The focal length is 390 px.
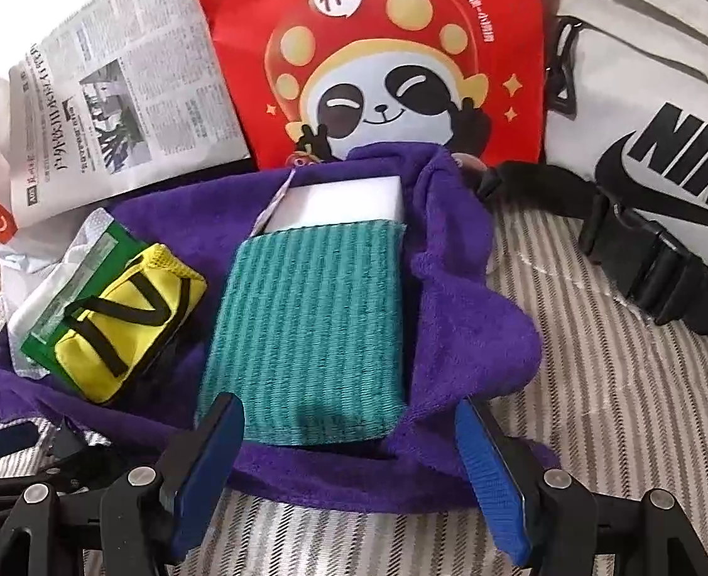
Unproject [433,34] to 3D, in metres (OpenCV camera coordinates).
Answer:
(0.050, -0.158, 0.199)

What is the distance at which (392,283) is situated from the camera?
0.16 m

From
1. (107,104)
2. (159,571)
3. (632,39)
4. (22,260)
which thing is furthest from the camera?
(22,260)

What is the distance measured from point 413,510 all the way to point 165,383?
153mm

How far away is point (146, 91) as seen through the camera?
26.2cm

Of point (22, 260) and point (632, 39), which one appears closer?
point (632, 39)

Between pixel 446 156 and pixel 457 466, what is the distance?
0.18 meters

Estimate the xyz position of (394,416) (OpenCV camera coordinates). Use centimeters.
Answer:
(1.4, 4.5, 12.9)

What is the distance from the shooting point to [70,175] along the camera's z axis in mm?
298

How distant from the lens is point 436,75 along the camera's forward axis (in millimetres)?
219

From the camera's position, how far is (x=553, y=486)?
2.70 inches

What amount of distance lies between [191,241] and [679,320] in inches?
13.84

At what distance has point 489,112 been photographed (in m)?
0.23

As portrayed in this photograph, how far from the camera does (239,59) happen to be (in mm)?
239

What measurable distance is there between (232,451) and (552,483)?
84mm

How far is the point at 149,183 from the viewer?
0.32 metres

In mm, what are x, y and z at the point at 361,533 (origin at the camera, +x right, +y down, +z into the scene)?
(3, 97, 131)

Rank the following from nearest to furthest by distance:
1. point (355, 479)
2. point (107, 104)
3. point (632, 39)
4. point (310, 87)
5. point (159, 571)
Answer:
1. point (159, 571)
2. point (355, 479)
3. point (632, 39)
4. point (310, 87)
5. point (107, 104)

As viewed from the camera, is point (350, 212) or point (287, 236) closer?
point (287, 236)

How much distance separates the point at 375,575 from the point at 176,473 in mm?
94

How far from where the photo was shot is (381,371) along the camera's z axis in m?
0.14

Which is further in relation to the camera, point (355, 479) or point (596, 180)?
point (596, 180)

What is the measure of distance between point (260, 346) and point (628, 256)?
193 millimetres
